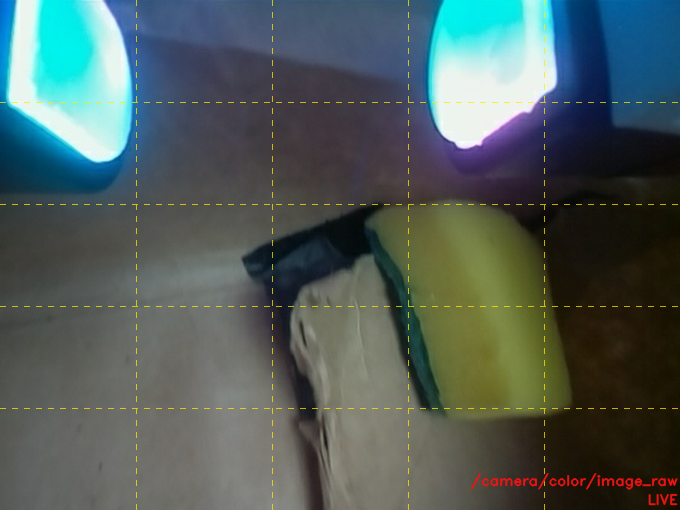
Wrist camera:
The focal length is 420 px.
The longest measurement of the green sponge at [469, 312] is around 0.06 m.
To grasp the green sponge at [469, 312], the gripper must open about 0.04 m.
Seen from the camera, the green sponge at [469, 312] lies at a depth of 0.11 m.
